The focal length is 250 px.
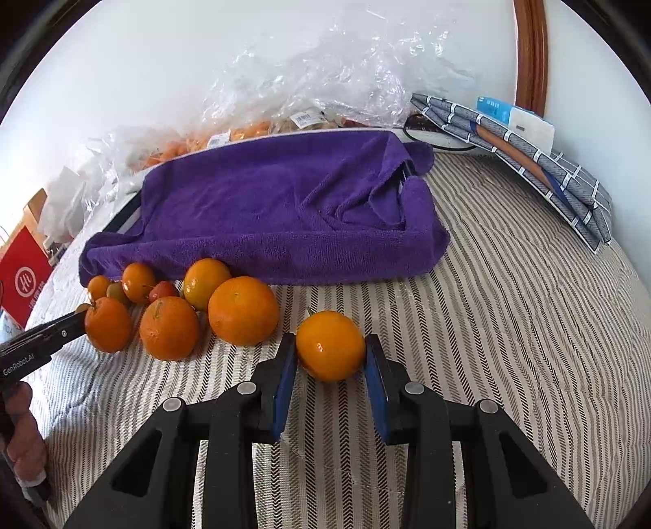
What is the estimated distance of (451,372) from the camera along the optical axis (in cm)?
11.5

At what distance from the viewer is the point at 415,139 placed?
0.275 metres

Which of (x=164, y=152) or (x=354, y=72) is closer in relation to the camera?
(x=354, y=72)

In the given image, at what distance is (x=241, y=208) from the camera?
0.228 metres

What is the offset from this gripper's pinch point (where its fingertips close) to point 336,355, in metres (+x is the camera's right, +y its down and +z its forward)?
(0.001, -0.004, -0.030)

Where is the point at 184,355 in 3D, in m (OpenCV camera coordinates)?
(-0.087, 0.047, 0.127)

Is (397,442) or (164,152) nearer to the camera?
(397,442)

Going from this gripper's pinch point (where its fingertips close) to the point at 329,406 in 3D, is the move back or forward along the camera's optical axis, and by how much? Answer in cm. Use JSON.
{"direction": "back", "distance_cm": 1.8}

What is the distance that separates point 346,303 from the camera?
0.150 m

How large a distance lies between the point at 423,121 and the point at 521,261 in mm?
267

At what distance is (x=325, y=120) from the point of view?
0.341 meters

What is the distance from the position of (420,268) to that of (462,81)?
0.452 metres

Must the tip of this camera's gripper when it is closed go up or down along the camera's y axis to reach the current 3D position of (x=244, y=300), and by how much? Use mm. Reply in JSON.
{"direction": "up", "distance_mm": 24}

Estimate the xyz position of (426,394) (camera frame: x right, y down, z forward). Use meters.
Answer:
(0.031, 0.038, 0.070)

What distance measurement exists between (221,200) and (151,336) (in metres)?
0.176

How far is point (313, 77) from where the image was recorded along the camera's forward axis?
32.1cm

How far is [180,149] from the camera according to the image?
0.386 meters

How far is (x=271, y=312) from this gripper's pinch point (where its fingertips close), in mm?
37

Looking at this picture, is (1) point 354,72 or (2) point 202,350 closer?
(2) point 202,350

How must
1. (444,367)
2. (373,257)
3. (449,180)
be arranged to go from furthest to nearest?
(449,180), (373,257), (444,367)

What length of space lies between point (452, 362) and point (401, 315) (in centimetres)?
4.1

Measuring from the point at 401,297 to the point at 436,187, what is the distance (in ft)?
0.503

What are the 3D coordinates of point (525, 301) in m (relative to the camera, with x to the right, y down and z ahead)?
(0.136, 0.017, 0.135)

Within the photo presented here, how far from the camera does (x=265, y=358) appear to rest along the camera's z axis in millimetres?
130

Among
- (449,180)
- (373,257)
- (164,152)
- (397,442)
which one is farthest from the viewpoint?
(164,152)

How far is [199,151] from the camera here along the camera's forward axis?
0.979ft
